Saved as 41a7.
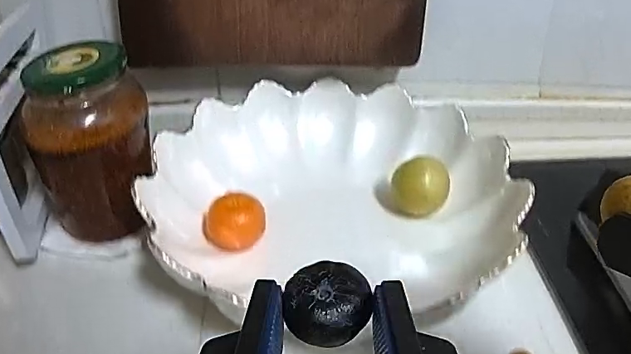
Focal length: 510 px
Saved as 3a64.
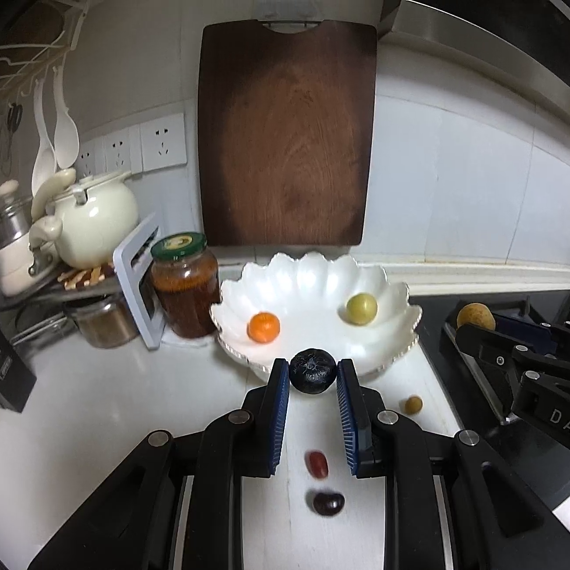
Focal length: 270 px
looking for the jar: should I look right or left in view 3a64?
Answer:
left
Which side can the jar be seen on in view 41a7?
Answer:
left
